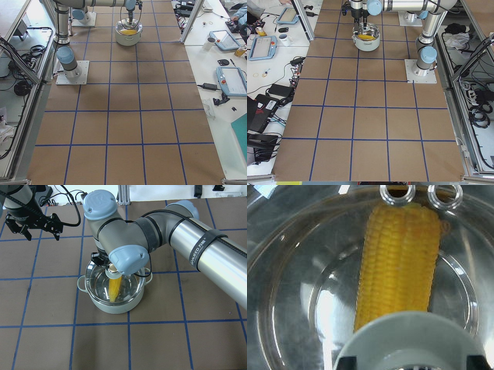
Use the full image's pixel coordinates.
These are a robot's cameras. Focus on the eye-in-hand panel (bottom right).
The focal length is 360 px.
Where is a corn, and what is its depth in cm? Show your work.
Pixel: (395, 267)
Edge pixels: (361, 263), (433, 276)
Apparent size = √((433 − 361)² + (276 − 263)²) = 73 px
True size ≈ 5.0 cm
Distance from the camera = focal length × true size ÷ apparent size = 360 × 5.0 ÷ 73 = 24.7 cm
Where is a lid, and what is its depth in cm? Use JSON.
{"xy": [273, 288], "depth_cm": 23.4}
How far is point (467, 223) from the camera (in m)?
0.244
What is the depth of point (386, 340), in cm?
15.3
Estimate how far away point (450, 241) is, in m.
0.270
